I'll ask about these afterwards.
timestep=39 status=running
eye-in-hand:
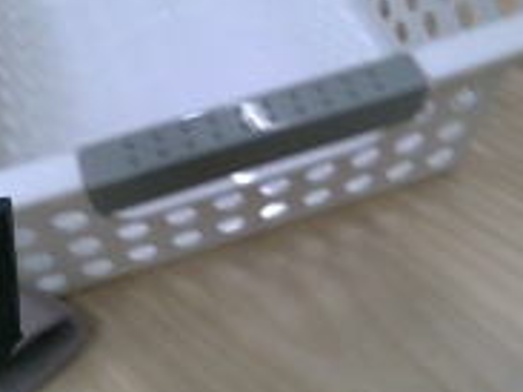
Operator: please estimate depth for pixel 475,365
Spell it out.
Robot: eighteen centimetres
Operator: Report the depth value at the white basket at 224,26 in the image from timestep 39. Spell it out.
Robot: twenty-six centimetres
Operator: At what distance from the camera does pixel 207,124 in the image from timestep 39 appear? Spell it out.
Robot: fourteen centimetres
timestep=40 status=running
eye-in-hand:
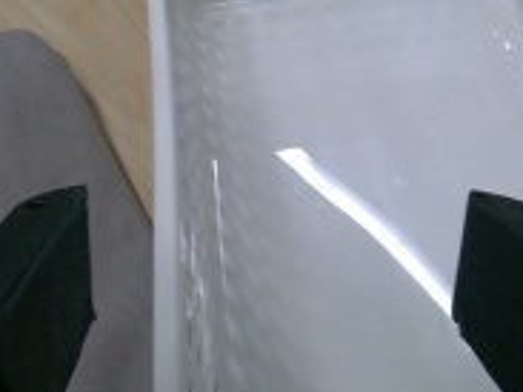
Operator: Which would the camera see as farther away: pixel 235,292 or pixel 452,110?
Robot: pixel 452,110
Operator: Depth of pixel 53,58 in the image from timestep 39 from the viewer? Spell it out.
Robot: twenty-five centimetres
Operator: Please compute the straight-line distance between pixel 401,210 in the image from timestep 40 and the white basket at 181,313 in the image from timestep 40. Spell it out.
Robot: twelve centimetres
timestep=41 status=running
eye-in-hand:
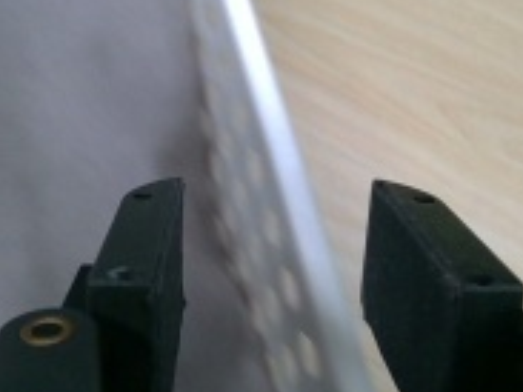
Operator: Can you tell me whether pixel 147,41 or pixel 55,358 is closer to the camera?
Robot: pixel 55,358
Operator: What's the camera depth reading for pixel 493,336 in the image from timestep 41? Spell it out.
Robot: seven centimetres
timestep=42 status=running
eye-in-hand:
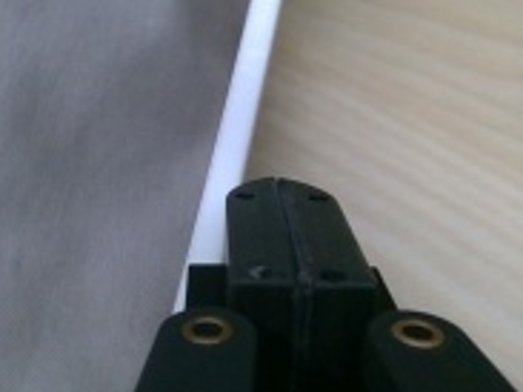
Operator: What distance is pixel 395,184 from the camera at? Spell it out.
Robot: nineteen centimetres
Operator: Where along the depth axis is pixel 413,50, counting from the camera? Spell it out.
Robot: twenty-one centimetres
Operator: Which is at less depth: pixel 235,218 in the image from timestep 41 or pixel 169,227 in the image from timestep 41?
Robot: pixel 169,227 in the image from timestep 41
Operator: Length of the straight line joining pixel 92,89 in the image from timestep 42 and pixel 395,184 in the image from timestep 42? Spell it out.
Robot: ten centimetres
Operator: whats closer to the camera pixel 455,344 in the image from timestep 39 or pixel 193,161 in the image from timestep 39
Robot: pixel 193,161 in the image from timestep 39
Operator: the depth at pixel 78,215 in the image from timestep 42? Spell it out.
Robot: eighteen centimetres
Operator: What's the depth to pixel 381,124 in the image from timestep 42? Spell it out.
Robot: twenty centimetres
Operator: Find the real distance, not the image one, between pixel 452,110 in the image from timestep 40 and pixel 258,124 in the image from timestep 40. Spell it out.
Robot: eight centimetres
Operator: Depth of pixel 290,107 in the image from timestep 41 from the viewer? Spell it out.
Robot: twenty-one centimetres
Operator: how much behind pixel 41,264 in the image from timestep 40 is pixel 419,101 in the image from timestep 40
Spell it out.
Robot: nineteen centimetres
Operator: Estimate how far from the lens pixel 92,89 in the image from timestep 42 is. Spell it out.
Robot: twenty centimetres
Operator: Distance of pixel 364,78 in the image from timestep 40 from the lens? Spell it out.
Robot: twenty-eight centimetres
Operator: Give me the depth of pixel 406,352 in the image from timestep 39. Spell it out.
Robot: nineteen centimetres
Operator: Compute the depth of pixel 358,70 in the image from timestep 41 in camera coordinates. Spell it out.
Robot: twenty-two centimetres
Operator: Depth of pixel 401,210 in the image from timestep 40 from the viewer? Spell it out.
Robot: twenty-four centimetres
